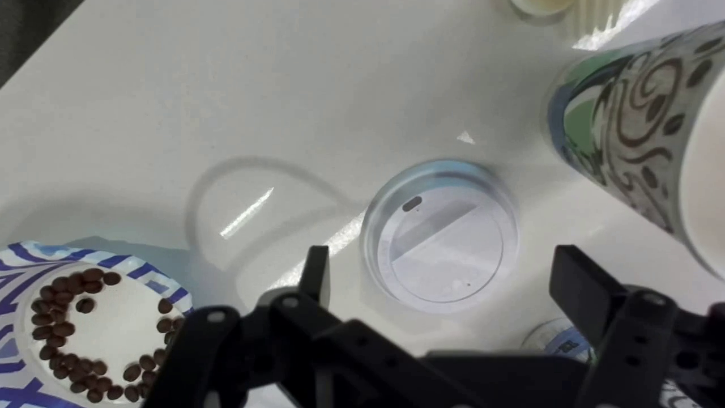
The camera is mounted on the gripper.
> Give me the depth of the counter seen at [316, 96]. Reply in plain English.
The counter appears at a camera distance of 0.212 m.
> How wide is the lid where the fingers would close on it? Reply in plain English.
To grasp the lid, the gripper must open about 0.093 m.
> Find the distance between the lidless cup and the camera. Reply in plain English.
The lidless cup has a depth from the camera of 0.133 m.
